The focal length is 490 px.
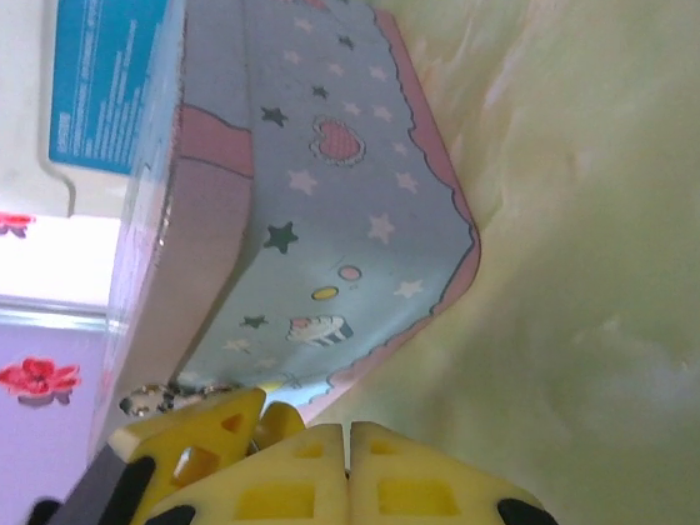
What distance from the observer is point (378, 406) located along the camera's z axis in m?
0.150

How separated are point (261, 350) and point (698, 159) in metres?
0.098

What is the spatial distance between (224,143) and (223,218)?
0.015m

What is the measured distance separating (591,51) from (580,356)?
0.204 feet

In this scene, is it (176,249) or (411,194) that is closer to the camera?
(176,249)

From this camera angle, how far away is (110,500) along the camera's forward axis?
0.311ft

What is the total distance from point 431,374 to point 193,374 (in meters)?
0.062

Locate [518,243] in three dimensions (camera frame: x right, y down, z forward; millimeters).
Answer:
(38, -4, 111)

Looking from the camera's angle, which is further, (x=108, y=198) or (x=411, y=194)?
(x=108, y=198)

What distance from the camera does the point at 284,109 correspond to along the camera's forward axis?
0.110 metres

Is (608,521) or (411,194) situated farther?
(411,194)

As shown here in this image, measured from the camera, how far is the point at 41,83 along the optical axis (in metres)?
0.236

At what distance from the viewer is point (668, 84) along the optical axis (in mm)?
86

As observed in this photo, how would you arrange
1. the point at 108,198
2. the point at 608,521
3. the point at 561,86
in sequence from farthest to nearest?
the point at 108,198
the point at 561,86
the point at 608,521

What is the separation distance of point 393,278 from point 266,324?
0.031m

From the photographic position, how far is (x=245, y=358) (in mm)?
125

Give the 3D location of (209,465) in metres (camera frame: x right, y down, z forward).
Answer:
(-0.032, 0.047, 0.111)

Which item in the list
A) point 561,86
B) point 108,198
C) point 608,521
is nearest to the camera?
point 608,521

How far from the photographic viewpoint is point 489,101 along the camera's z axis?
0.415ft

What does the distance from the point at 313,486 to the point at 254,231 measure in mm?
44

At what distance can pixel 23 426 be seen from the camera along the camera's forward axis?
711mm

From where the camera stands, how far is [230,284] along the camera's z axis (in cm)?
9.7

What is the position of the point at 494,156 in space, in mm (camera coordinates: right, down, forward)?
(36, -26, 121)
